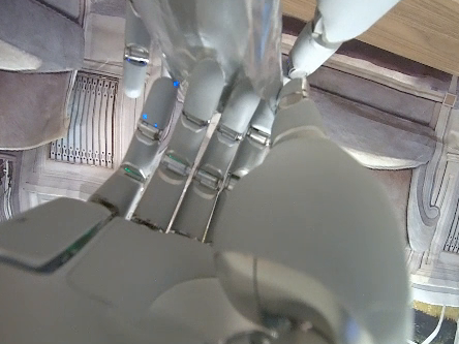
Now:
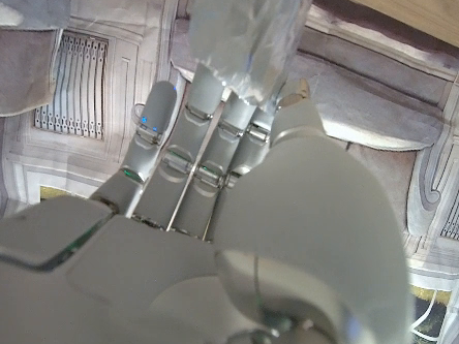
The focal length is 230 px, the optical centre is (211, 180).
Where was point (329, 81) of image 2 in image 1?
[323, 107]
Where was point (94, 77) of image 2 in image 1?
[105, 112]
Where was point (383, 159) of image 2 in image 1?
[380, 178]
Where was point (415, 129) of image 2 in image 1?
[409, 148]
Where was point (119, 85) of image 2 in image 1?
[128, 118]
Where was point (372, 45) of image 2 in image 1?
[362, 73]
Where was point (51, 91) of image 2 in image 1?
[65, 125]
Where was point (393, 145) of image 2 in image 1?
[388, 164]
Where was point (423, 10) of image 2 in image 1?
[406, 42]
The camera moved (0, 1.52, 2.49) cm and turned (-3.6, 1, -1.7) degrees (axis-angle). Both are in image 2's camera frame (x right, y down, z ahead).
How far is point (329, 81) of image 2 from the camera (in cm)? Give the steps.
Match in image 1: (323, 107)
Lens distortion: small, but non-square pixels can throw off triangulation
Depth ≈ 43.5 cm
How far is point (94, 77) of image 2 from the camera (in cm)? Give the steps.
Match in image 1: (105, 112)
Lens distortion: small, but non-square pixels can throw off triangulation
Depth ≈ 44.4 cm
